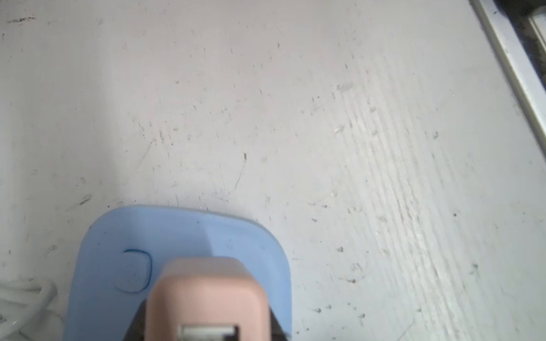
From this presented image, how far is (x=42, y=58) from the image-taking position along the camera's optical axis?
0.173 meters

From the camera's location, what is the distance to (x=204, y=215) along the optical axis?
0.532 ft

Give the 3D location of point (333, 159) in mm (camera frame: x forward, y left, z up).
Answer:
(174, -29, 6)

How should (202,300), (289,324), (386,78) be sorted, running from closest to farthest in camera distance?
(202,300) → (289,324) → (386,78)

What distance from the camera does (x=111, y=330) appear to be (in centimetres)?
14.4

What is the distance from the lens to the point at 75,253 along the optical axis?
0.163m

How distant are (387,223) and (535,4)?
12.2 cm

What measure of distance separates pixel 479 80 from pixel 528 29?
36 millimetres

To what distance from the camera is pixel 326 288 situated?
0.550 ft

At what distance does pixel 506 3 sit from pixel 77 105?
238 mm

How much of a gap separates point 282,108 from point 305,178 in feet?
0.121

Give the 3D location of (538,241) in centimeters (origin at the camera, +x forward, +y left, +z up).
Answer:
(17.4, -11.3, -2.7)

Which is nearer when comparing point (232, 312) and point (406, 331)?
point (232, 312)

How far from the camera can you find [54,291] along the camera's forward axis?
161 mm

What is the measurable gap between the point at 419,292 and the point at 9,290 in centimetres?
21.2

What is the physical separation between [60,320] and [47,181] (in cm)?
7.2

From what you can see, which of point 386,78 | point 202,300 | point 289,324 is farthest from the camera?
point 386,78

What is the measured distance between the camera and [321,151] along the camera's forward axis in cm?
17.4

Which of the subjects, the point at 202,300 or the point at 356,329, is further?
the point at 356,329

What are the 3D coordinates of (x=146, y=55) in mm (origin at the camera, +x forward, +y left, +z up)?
(176, 76, 65)

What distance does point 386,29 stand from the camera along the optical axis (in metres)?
0.183

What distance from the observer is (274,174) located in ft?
0.564

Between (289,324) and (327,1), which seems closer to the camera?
(289,324)
